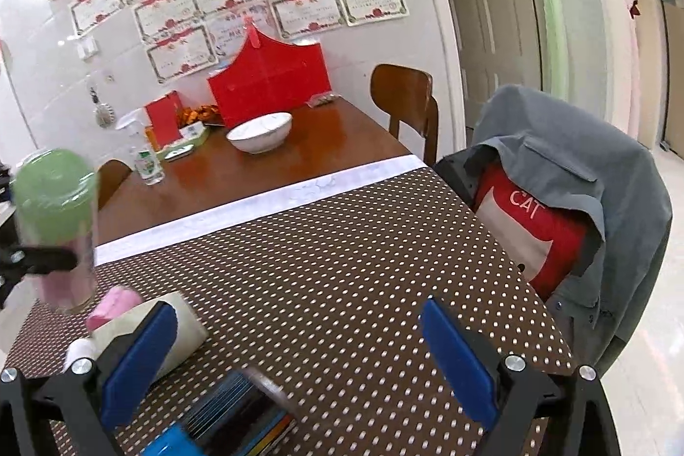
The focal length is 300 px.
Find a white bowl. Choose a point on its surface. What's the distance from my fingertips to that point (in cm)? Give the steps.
Where the fingertips would meet: pixel (302, 301), depth ~ 12.9 cm
White bowl: pixel (260, 134), depth ~ 67.3 cm
Forward = object depth - fingertip depth = 67.3 - 12.9 = 54.4 cm
Right of the fingertips ~ -9.0 cm
Down from the fingertips ~ -22.8 cm
Straight-line distance = sqrt(forward**2 + right**2 + down**2) = sqrt(54.4**2 + (-9.0)**2 + (-22.8)**2) = 59.7 cm
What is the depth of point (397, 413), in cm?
18.8
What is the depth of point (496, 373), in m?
0.06
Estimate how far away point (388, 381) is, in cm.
21.4
